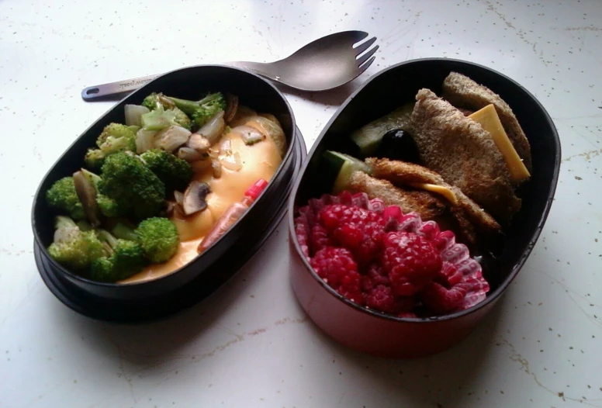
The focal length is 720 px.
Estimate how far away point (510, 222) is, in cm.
36.2
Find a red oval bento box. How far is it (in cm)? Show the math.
Pixel: (516, 237)
Opposite edges: (353, 347), (490, 70)
Span in the image = √((490 − 353)² + (347 − 70)²) = 309 px
Physical span ≈ 15.0 cm
Depth = focal length × physical span ÷ span in the image = 720 × 15.0 ÷ 309 = 35.0 cm
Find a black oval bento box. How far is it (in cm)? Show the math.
Pixel: (218, 254)
Opposite edges: (76, 309), (281, 93)
Span in the image = √((281 − 76)² + (309 − 93)²) = 298 px
Physical span ≈ 14.2 cm
Depth = focal length × physical span ÷ span in the image = 720 × 14.2 ÷ 298 = 34.3 cm
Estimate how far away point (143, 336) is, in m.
0.332
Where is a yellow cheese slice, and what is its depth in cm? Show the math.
Pixel: (501, 141)
Opposite edges: (482, 108), (524, 179)
Span in the image = √((524 − 482)² + (179 − 108)²) = 82 px
Physical span ≈ 4.0 cm
Depth = focal length × physical span ÷ span in the image = 720 × 4.0 ÷ 82 = 35.1 cm
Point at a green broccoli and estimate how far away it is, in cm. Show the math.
Pixel: (132, 185)
Opposite edges: (105, 160), (159, 211)
Span in the image = √((159 − 105)² + (211 − 160)²) = 74 px
Physical span ≈ 3.6 cm
Depth = focal length × physical span ÷ span in the image = 720 × 3.6 ÷ 74 = 35.0 cm
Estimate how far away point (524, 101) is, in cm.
37.0
